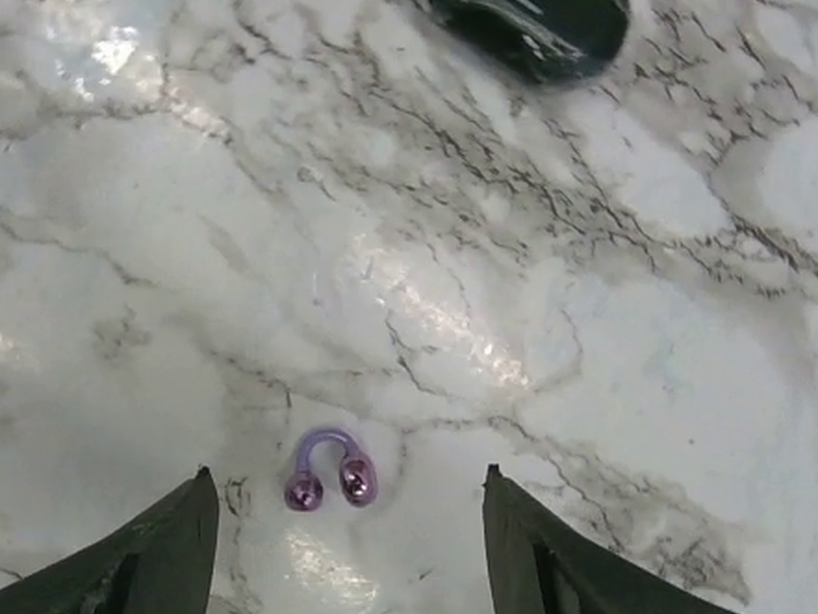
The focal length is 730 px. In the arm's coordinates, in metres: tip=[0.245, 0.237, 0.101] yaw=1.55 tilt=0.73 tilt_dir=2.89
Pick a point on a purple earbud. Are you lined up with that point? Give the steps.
Purple earbud: at (358, 475)
Spot straight below the gripper: (305, 419)
Error right in the image ~ 0.016 m
Error up in the image ~ -0.018 m
Image right, in the arm's axes = (cos(yaw), sin(yaw)) = (cos(1.55), sin(1.55)) = (0.021, 1.000)
Image up, in the arm's axes = (-sin(yaw), cos(yaw)) = (-1.000, 0.021)
Move = error right * image right + error up * image up = 0.016 * (0.021, 1.000) + (-0.018) * (-1.000, 0.021) = (0.018, 0.016) m
Goal = tip + move = (0.245, 0.237) + (0.018, 0.016) = (0.263, 0.253) m
Length of the move = sqrt(0.018**2 + 0.016**2) = 0.024 m
Lined up (within 0.02 m)? 0.024 >= 0.02, so no
